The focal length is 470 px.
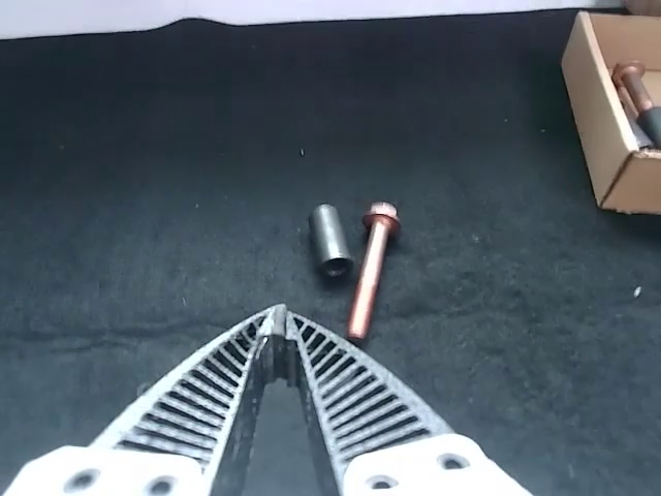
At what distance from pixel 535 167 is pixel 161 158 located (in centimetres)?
23.1

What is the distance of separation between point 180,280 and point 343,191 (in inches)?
4.14

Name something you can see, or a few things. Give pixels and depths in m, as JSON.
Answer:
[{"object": "loose copper bolt", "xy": [369, 269], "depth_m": 0.234}, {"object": "dark sleeve", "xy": [331, 241], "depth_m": 0.234}]

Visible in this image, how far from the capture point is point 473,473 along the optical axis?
7.2 centimetres

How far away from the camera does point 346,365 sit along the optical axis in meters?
0.103

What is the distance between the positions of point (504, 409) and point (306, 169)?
0.552 feet

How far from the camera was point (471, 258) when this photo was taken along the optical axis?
0.812ft

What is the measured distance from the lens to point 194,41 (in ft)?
1.208

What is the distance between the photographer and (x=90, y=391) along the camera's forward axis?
19.8 cm

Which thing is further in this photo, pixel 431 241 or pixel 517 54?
pixel 517 54

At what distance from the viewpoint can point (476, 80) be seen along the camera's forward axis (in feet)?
1.140

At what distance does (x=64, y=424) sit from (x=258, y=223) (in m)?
0.128

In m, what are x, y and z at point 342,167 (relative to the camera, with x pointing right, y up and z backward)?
(0.013, 0.045, -0.289)

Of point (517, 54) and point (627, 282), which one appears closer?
point (627, 282)

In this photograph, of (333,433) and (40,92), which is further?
(40,92)

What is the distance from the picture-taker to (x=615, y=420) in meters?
0.196

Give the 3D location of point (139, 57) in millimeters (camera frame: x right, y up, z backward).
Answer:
(-136, 138, -353)

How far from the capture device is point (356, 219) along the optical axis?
0.262 metres
